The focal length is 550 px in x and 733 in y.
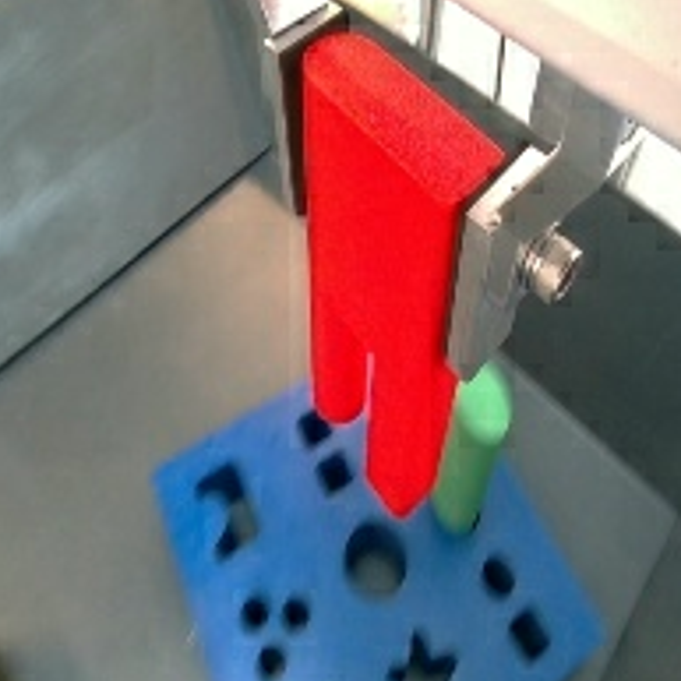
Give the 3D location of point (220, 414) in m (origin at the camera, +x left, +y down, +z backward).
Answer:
(0.102, 0.048, -0.476)

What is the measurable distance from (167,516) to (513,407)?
0.289 m

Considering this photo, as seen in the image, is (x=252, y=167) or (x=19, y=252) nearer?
(x=19, y=252)

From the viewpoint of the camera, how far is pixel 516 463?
1.473ft

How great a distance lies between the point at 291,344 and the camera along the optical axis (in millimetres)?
508

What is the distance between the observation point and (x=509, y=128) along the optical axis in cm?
42.0

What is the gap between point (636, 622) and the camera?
1.245 feet

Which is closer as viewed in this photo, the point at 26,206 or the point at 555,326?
the point at 555,326

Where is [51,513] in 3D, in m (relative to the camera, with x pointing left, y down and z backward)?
(0.229, 0.103, -0.440)

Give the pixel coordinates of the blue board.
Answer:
[365,583]

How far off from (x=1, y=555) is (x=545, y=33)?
18.88 inches

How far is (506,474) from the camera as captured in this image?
1.285 ft

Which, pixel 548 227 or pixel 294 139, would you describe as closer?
pixel 548 227

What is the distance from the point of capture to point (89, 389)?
1.613ft

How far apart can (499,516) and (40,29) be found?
51.5 cm

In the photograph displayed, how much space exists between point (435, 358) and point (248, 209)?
486mm

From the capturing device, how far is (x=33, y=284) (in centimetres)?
51.1

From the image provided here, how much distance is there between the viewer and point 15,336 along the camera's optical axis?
50.3 cm
